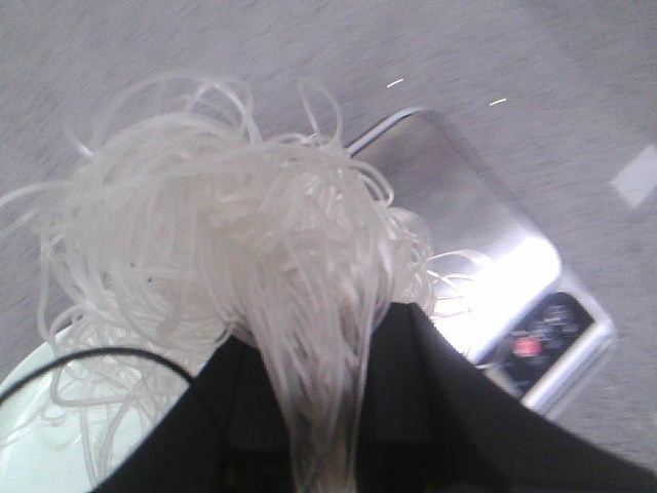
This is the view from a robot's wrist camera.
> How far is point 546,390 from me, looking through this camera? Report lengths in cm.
30.8 cm
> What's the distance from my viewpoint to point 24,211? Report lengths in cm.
31.1 cm
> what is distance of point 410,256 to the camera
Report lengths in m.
0.296 m
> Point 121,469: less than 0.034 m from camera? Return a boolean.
False
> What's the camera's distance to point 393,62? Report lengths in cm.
38.6 cm
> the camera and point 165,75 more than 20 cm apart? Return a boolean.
True
